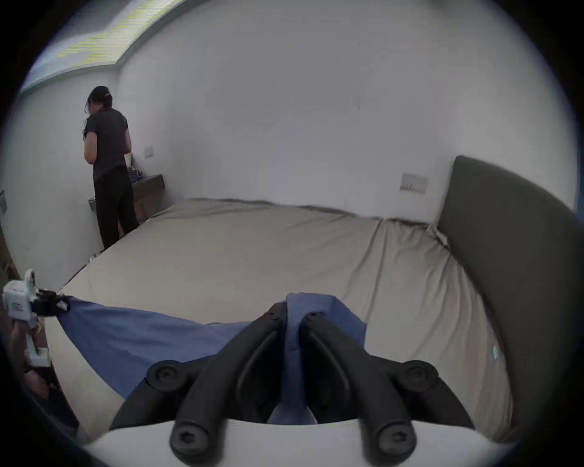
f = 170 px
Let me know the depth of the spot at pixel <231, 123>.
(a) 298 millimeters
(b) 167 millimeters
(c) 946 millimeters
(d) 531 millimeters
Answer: (c)
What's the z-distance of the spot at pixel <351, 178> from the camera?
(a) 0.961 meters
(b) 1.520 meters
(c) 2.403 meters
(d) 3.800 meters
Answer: (a)
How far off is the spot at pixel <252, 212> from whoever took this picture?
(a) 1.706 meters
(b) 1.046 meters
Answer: (b)
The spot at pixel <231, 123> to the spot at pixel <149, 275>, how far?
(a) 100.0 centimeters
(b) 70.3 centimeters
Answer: (a)
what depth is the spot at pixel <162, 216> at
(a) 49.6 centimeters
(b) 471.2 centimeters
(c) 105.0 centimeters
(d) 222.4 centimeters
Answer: (c)
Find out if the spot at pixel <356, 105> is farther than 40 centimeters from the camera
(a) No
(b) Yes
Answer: (b)
